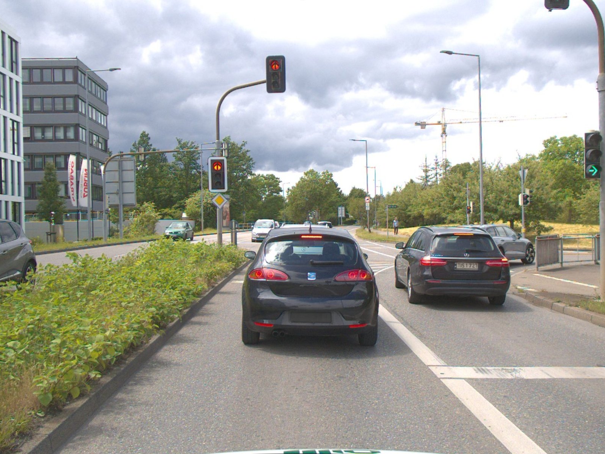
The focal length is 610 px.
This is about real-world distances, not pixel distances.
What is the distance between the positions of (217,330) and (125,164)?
3806 cm

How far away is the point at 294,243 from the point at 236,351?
7.04 ft

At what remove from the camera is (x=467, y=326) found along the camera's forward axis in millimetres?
9329

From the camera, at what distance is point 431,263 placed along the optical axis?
36.1 feet

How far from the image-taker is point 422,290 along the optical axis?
11134 millimetres

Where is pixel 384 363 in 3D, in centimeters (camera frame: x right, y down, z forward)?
(92, 145, 685)

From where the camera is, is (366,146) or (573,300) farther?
(366,146)

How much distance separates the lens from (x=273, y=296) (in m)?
7.16

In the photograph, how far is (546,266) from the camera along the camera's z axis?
816 inches

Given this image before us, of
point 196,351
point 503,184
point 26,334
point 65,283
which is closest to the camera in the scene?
point 26,334

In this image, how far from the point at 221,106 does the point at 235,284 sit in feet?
26.3

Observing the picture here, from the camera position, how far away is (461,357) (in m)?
7.16

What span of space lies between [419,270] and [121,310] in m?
5.75

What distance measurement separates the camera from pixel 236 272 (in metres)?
17.9

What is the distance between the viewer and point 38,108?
76117mm

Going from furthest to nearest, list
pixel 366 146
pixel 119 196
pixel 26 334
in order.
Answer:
1. pixel 366 146
2. pixel 119 196
3. pixel 26 334

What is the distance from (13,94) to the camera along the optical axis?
54.7m

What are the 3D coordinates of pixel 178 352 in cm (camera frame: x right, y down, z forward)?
(-147, 141, 725)

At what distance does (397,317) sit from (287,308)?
3.64 m

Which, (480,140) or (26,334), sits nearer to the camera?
(26,334)

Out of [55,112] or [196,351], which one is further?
[55,112]

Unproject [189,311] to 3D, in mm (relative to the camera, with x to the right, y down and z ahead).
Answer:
(-1763, 1253, 9531)

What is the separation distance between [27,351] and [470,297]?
8.04 metres
